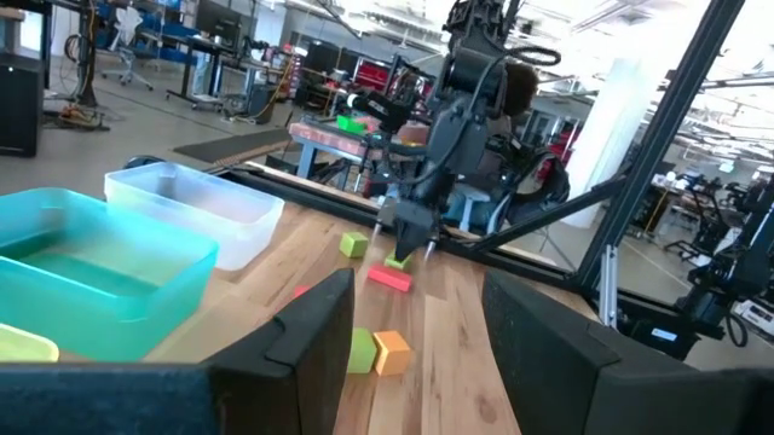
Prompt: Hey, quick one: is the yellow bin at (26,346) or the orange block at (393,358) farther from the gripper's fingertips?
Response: the orange block

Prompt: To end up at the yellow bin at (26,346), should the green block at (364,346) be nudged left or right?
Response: left

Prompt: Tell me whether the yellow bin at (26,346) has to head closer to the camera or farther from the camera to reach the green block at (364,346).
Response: farther

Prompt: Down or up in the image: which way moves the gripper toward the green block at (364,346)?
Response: down

